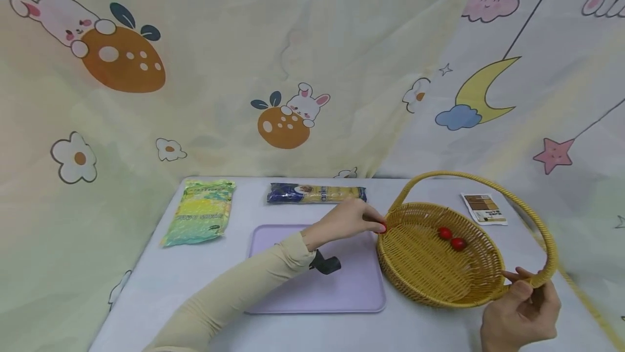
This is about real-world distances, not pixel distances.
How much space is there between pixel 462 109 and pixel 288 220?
536mm

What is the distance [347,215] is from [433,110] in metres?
0.384

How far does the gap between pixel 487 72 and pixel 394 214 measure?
404mm

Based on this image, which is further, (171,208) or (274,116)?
(171,208)

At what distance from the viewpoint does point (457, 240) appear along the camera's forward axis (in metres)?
0.552

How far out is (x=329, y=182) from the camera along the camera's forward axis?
0.712 m

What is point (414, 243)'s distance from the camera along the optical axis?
570 mm

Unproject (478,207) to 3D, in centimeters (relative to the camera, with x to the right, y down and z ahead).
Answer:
(48.1, 10.0, 65.3)

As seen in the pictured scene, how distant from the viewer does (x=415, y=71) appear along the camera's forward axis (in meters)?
0.485

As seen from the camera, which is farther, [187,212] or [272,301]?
[187,212]

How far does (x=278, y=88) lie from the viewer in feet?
1.593

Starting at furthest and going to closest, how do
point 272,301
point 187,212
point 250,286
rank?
point 187,212 → point 272,301 → point 250,286

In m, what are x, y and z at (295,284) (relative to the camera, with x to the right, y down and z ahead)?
(-0.033, 0.256, 0.481)

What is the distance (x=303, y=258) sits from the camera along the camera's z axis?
36.8cm

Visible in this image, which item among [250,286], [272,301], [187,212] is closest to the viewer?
[250,286]

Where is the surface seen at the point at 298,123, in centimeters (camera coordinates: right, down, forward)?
(-2.9, -13.8, 54.0)

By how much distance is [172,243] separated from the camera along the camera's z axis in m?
0.539

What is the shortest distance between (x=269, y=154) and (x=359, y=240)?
352 mm

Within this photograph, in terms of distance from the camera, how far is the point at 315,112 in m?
0.515

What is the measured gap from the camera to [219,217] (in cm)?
58.9

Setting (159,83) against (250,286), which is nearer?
(250,286)

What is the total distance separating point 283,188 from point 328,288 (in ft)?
0.999

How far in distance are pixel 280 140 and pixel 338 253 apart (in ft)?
1.120
